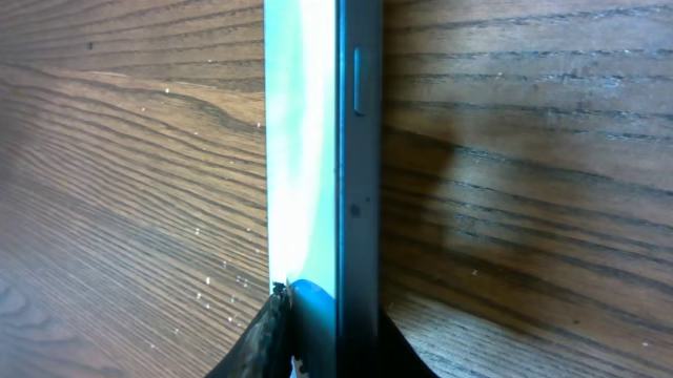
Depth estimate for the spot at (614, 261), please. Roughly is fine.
9 cm

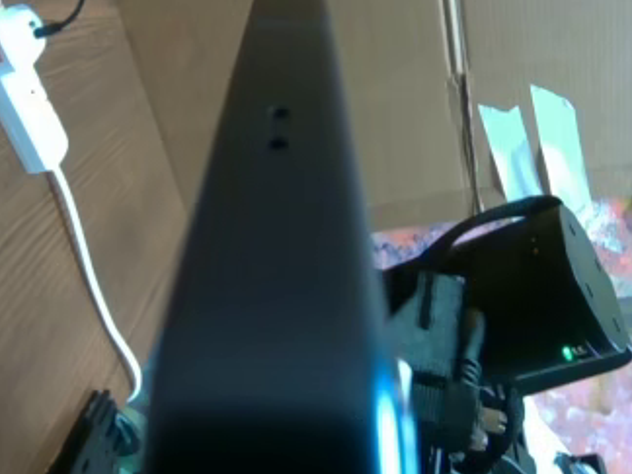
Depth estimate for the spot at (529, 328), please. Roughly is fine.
23 cm

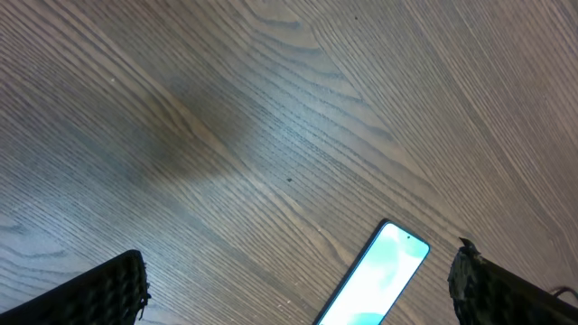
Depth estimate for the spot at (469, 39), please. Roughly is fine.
31 cm

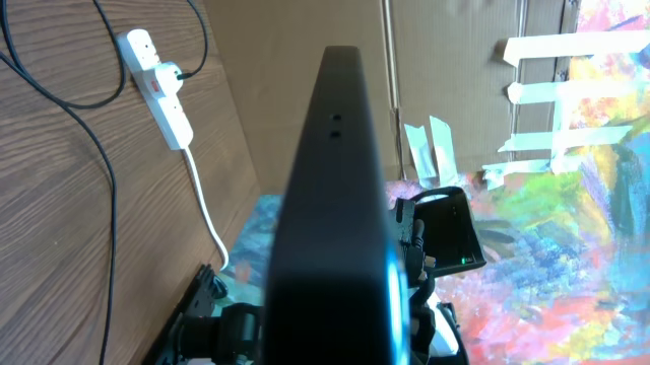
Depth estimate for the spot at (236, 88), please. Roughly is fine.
91 cm

